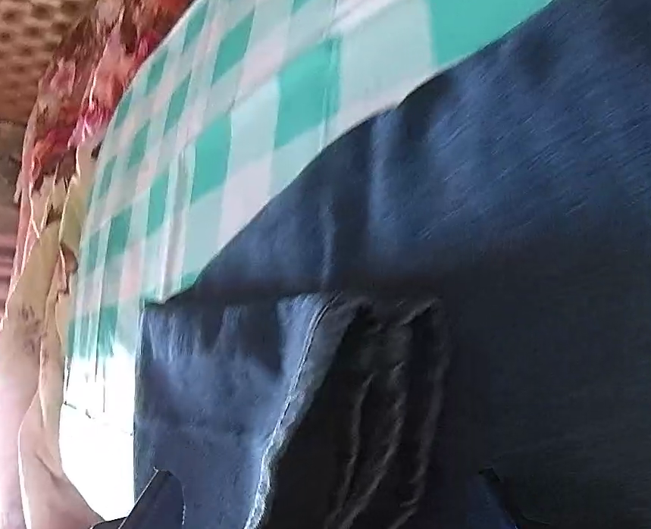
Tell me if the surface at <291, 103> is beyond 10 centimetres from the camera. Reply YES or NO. YES
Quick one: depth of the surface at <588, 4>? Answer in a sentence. Its depth is about 11.2 centimetres.
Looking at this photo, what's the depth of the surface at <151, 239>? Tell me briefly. 41.3 centimetres, roughly.
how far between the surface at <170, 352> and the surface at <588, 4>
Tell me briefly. Roughly 26.2 centimetres in a straight line.
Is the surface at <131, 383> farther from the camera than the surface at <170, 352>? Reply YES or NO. YES
